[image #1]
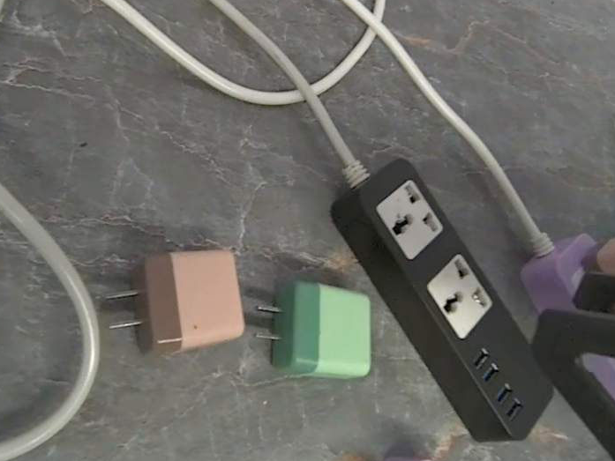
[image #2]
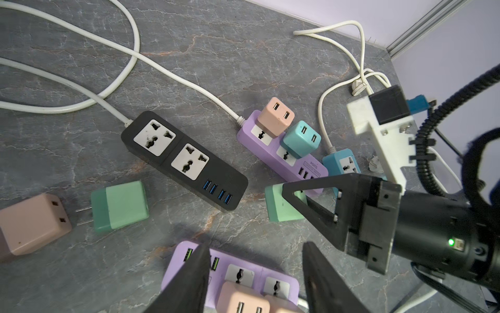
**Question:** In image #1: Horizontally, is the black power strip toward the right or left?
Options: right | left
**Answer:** right

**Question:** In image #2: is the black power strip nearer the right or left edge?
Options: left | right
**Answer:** left

